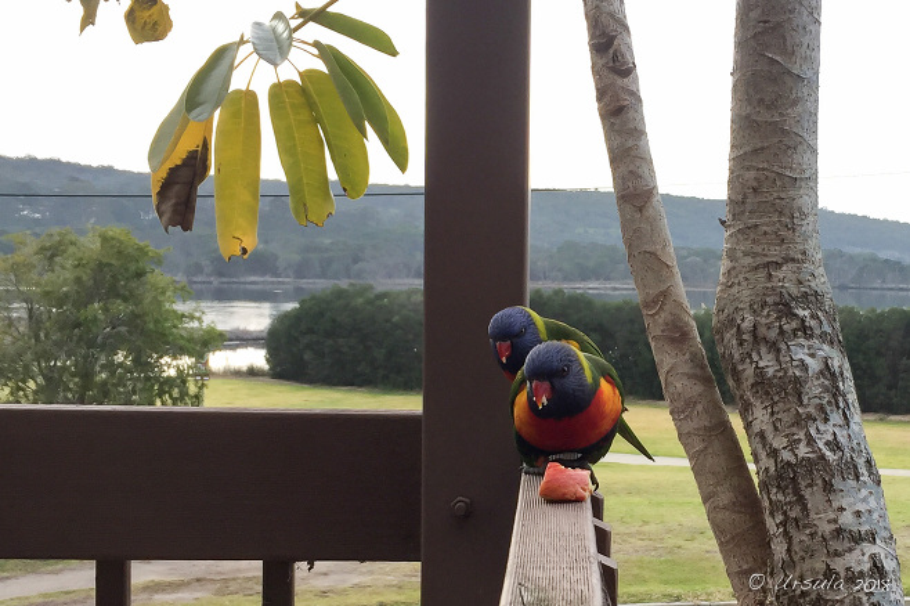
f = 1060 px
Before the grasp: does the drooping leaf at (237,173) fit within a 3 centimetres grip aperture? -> no
